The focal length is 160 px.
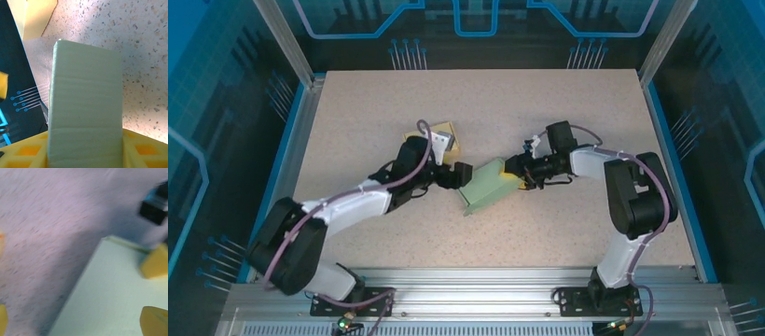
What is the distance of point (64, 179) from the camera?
309 millimetres

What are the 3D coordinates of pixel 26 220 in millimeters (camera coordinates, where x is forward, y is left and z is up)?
(235, 87, 48)

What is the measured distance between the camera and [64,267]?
22.8cm

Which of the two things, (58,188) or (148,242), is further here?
(148,242)

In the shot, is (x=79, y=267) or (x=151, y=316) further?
(x=79, y=267)

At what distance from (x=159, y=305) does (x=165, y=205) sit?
0.128 meters

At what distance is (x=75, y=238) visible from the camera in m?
0.259

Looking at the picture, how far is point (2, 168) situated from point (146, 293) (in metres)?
0.289

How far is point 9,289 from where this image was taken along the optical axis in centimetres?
18.4

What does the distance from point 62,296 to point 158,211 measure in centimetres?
17.3

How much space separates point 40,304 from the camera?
0.192 m

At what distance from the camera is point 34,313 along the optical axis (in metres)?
0.185

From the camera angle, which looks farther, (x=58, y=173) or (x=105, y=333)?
(x=58, y=173)

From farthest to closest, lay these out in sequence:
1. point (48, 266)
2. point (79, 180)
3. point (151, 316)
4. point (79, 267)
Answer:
point (79, 180)
point (79, 267)
point (48, 266)
point (151, 316)

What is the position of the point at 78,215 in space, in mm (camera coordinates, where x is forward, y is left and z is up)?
(284, 10, 65)

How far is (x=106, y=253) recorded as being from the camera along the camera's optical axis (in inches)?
7.94

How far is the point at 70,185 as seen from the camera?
0.309m

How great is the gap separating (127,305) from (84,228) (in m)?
0.152

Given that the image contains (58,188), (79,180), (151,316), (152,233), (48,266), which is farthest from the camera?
(152,233)

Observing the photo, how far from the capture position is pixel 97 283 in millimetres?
182

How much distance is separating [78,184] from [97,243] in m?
0.134

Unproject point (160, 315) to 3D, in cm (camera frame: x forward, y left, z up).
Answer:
(7.8, -3.7, -3.1)
